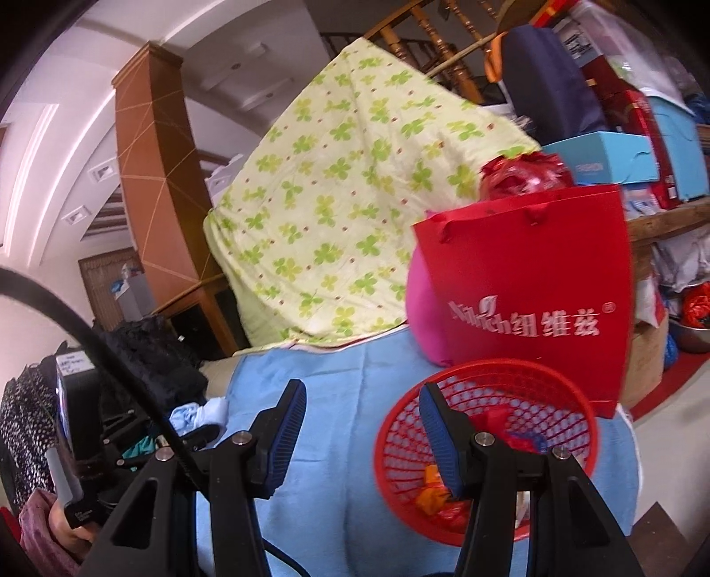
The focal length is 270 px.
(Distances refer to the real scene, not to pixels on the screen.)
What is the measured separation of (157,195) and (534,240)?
5.055ft

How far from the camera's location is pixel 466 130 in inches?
23.10

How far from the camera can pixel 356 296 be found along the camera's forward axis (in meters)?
1.141

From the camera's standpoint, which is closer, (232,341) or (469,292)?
(469,292)

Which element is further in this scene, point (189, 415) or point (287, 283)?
point (287, 283)

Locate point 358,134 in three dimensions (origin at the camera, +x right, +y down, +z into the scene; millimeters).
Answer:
(-1, -810, 1048)

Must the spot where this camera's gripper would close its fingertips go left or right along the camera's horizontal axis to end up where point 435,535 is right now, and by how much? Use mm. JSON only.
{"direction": "right", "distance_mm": 61}

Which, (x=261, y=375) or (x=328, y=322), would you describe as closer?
(x=261, y=375)

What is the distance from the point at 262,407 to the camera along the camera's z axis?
750 mm

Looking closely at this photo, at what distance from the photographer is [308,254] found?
1.210m

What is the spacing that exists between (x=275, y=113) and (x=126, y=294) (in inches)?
145.51

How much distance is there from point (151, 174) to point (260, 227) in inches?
28.86

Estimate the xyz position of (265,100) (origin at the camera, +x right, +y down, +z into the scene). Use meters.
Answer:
(-1.243, -2.811, 2.630)

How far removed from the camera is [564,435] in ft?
0.761

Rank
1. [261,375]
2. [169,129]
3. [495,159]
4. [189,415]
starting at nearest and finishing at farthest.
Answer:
[189,415]
[495,159]
[261,375]
[169,129]

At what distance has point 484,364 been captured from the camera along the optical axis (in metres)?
0.331

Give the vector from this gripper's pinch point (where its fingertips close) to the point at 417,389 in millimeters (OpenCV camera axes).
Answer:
(73, 60, 202)

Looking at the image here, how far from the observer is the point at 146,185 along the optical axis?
1.002 m

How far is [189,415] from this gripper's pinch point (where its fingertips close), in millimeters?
199

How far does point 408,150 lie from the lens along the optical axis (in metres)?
0.751

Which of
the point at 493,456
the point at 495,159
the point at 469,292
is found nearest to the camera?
the point at 493,456

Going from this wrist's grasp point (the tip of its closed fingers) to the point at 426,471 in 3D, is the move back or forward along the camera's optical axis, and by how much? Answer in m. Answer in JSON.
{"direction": "forward", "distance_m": 0.152}

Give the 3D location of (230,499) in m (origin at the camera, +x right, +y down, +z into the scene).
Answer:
(-0.033, 0.048, 0.051)

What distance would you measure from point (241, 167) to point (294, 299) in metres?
3.715

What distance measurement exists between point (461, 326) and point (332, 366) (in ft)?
1.677

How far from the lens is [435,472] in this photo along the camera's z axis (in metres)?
0.270

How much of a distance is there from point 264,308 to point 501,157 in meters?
1.196
